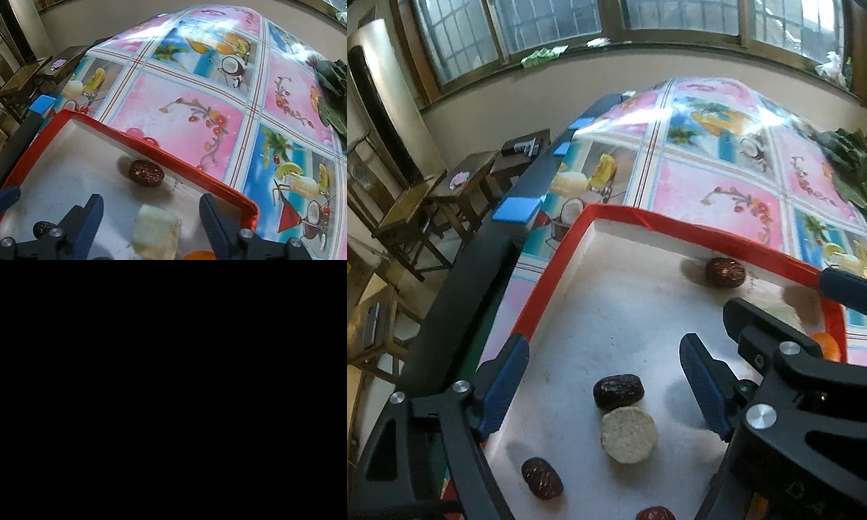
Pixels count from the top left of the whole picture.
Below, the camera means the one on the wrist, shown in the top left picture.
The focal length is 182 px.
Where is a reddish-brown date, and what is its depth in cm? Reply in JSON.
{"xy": [146, 173], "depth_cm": 13.3}
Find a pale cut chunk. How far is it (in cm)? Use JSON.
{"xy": [156, 234], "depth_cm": 9.7}
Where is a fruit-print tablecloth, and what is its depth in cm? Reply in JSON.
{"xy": [182, 113], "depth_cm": 16.9}
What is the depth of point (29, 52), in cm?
107.5
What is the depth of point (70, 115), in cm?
15.9
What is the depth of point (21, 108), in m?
1.396
